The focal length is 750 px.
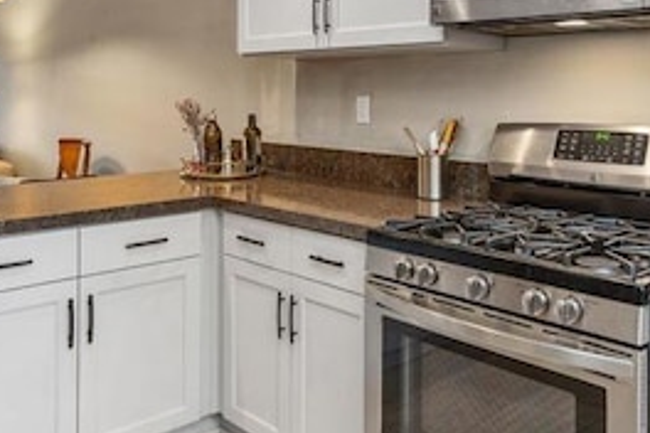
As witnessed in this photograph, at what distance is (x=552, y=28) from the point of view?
226cm

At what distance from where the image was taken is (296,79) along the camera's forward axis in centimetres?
333

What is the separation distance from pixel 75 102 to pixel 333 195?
3.50 m

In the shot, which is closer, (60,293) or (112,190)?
(60,293)

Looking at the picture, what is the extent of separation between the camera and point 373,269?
2.12 meters

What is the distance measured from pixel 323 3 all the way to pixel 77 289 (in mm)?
1297

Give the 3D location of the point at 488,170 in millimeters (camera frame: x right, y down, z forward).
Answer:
(545, -161, 2489)

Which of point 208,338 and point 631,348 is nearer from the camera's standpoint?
point 631,348

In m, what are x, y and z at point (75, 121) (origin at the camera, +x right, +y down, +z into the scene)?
(-1.88, -0.74, 5.64)

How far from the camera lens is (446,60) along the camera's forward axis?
2701 millimetres

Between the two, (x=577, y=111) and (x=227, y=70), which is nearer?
(x=577, y=111)

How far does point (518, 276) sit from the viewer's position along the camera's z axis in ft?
5.73

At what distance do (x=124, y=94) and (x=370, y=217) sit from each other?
319cm

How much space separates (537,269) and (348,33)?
126cm

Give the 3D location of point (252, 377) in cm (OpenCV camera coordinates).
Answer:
(-25, 54, 272)

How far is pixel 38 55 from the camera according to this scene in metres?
6.05

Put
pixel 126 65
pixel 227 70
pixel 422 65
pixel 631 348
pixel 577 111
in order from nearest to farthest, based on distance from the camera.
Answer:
1. pixel 631 348
2. pixel 577 111
3. pixel 422 65
4. pixel 227 70
5. pixel 126 65

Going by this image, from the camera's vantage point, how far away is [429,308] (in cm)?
196

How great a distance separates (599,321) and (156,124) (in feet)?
11.7

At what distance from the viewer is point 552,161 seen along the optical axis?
230cm

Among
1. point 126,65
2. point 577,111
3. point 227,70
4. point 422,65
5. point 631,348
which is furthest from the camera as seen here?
point 126,65

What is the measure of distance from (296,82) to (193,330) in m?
1.20

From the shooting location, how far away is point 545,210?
232cm
